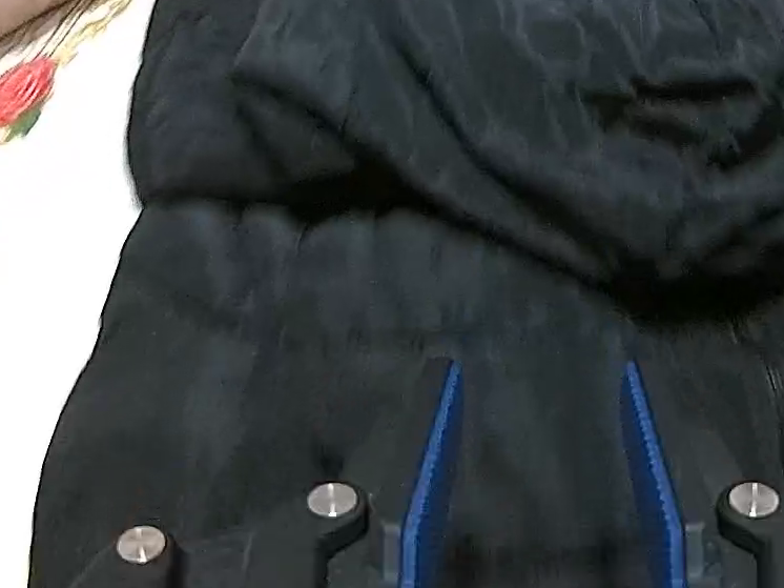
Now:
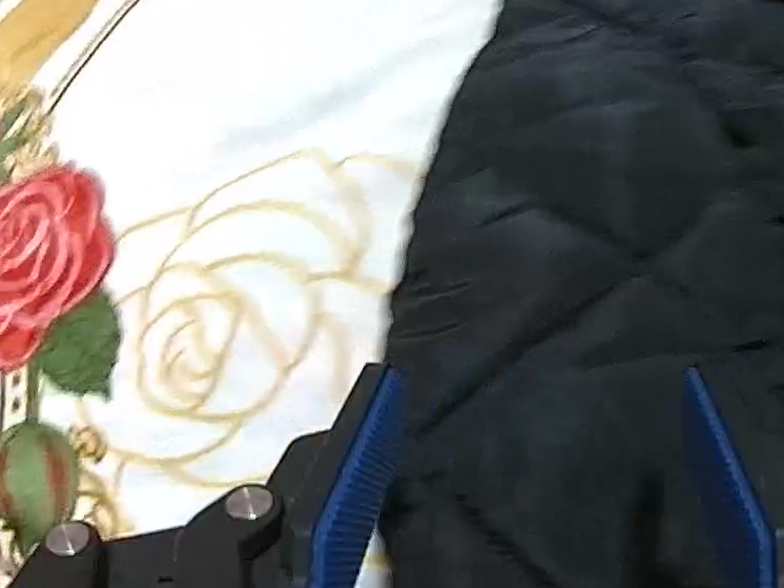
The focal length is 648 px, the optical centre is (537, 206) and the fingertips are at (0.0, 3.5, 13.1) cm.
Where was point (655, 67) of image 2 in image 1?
[239, 380]
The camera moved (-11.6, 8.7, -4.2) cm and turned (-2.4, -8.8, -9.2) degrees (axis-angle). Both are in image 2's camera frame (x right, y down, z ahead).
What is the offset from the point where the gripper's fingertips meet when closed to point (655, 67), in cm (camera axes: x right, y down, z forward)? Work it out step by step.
Same point in image 1: (239, 380)
Lens distortion: too large to triangulate
Depth by eye ~ 23.3 cm
Right of the camera ~ 4.4 cm
Down from the camera ~ -5.1 cm
Offset = (right, down, depth) - fingertips = (4.4, -5.1, 23.3) - (0.0, 3.5, 13.1) = (4.4, -8.6, 10.2) cm
Would closing now pinch that exact spot? no
